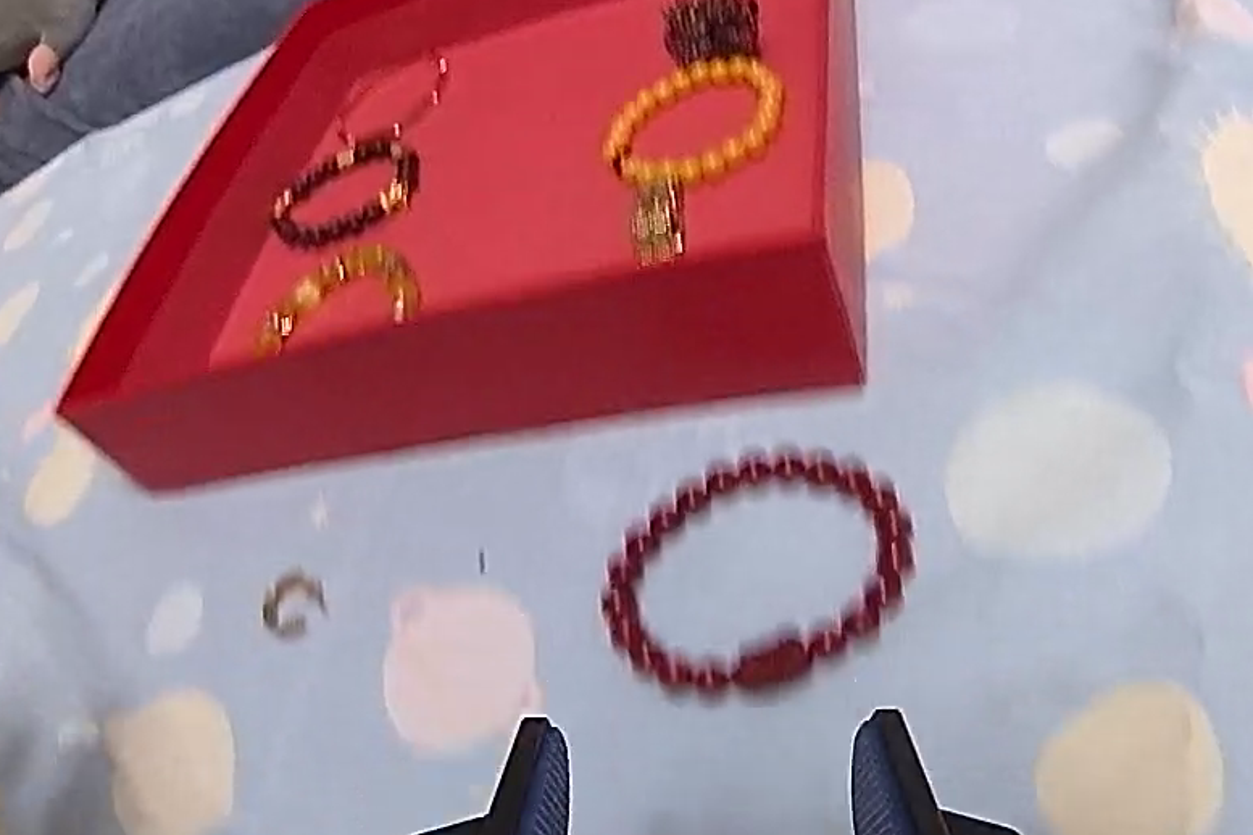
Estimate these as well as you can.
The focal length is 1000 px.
If the robot picked up the dark beaded knot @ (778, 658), it would carry it to the red box @ (544, 323) by moving it to the left in the frame.
Looking at the image, the dark beaded knot is positioned relative to the red box @ (544, 323) in this vertical direction: down.
